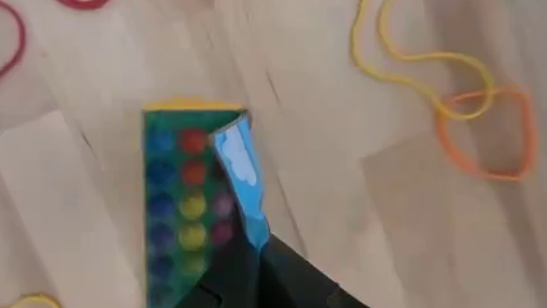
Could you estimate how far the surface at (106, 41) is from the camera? 203 millimeters
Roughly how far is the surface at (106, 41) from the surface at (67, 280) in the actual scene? 126 millimeters
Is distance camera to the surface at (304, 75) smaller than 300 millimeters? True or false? true
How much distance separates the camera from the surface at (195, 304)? 65 millimeters
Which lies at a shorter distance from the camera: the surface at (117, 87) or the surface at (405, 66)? the surface at (117, 87)
